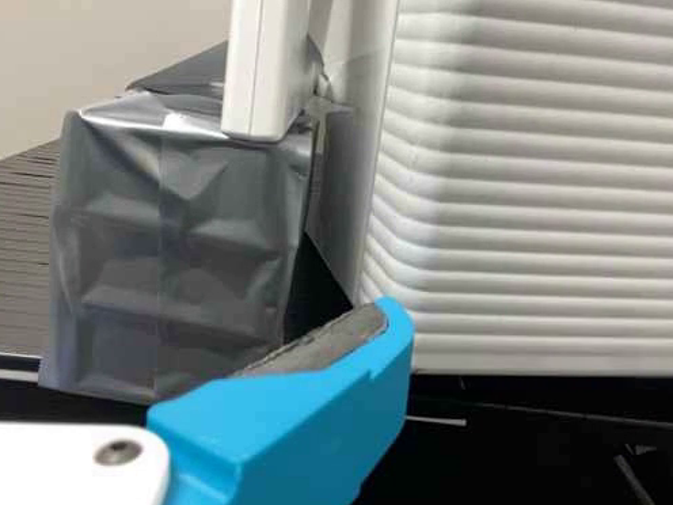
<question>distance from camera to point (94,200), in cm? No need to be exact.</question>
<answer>20 cm</answer>
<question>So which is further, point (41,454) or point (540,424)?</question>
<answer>point (540,424)</answer>
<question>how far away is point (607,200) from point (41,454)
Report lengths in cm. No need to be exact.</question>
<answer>17 cm</answer>
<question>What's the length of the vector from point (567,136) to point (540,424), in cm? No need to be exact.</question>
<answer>14 cm</answer>
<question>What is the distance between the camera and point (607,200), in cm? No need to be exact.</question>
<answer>19 cm</answer>
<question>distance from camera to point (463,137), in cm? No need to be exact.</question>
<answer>18 cm</answer>
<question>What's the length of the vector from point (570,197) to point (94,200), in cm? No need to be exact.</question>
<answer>16 cm</answer>
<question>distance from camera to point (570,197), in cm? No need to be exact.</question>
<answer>19 cm</answer>
